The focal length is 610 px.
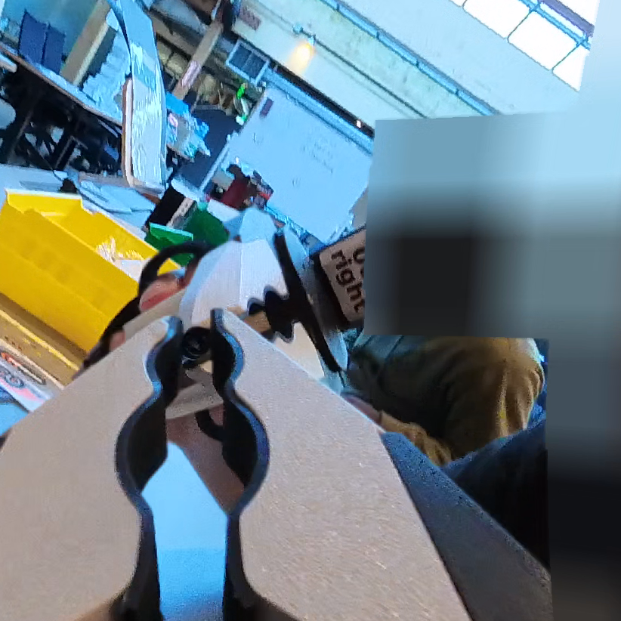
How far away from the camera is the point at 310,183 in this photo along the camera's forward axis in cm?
414.8

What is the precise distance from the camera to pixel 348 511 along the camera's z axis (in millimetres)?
81

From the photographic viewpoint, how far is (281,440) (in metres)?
0.093

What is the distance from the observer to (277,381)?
0.108 meters

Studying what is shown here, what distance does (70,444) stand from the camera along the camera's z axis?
0.285ft

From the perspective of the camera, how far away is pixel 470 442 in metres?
1.023
